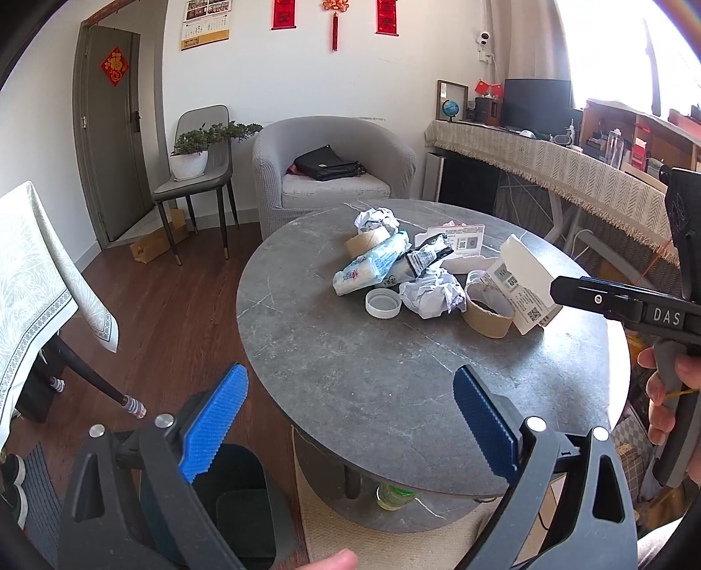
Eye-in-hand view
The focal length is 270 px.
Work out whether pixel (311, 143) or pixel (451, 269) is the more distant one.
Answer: pixel (311, 143)
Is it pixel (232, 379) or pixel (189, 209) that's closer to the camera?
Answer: pixel (232, 379)
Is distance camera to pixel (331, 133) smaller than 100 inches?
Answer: Yes.
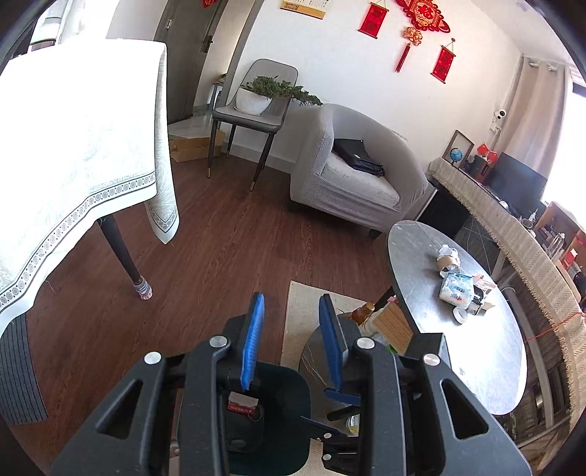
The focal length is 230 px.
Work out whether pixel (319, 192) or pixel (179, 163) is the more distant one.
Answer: pixel (179, 163)
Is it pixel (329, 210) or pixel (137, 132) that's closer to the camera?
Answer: pixel (137, 132)
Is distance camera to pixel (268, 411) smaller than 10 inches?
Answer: No.
